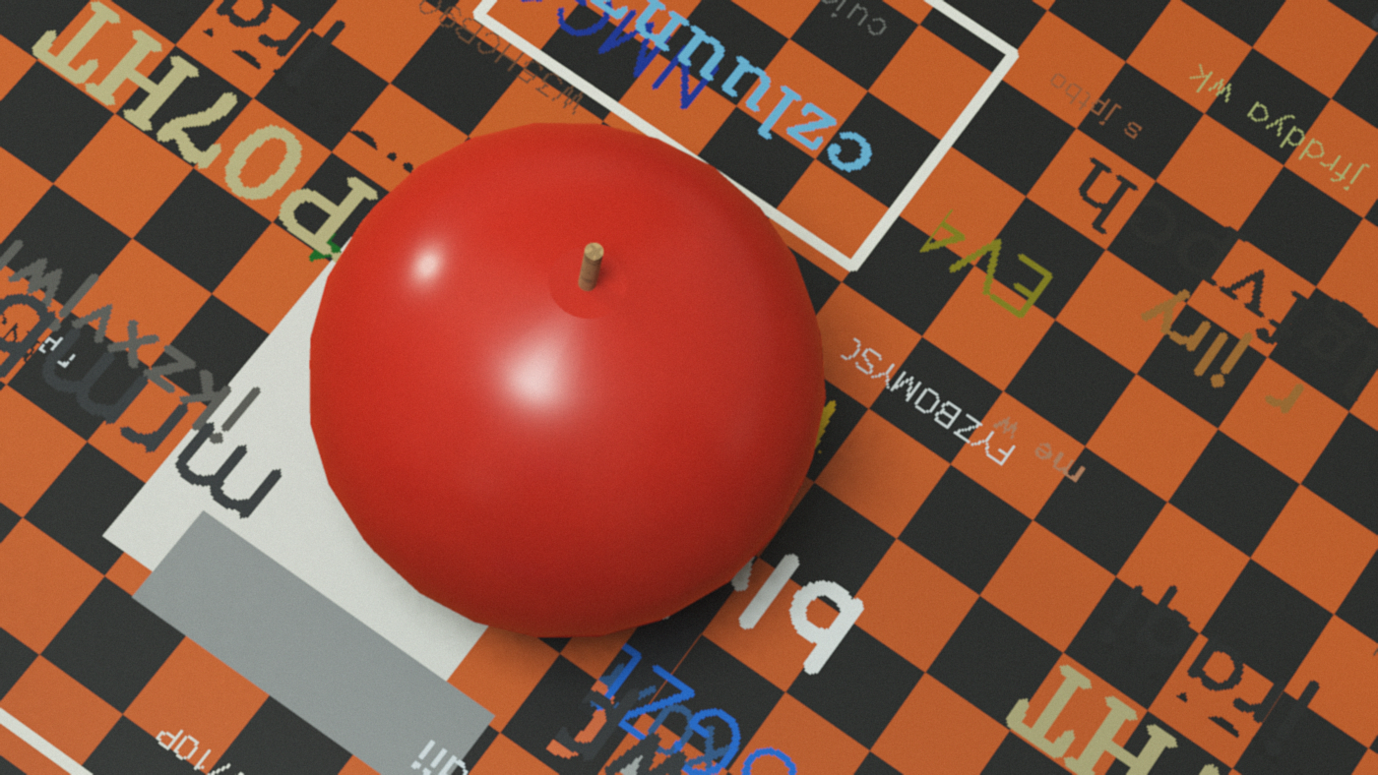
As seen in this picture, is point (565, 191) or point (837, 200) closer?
point (565, 191)

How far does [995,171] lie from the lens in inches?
22.99

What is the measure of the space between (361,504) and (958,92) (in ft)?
0.44

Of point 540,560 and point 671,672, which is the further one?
point 671,672

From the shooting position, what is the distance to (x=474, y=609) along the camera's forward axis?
512 millimetres

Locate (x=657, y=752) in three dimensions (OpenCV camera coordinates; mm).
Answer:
(-5, 54, 541)

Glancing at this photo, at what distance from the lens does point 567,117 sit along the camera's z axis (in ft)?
1.90

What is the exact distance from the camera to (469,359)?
1.614 ft

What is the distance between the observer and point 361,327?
502 mm

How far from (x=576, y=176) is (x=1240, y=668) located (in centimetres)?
13.3

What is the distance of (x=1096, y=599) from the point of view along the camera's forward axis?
558 mm

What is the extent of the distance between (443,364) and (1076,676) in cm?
11.8

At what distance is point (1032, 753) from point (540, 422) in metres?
0.10

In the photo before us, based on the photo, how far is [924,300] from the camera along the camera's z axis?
0.57 meters

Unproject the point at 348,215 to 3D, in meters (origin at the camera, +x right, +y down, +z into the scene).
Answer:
(-0.052, -0.026, 0.568)

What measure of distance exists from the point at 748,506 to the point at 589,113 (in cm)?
9.8

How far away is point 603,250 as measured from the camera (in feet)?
1.63

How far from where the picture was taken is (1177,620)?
0.56 m

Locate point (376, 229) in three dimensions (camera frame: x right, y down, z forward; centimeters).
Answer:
(-4.3, -2.2, 51.0)

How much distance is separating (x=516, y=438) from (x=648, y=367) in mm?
20

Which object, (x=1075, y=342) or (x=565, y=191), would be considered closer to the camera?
(x=565, y=191)
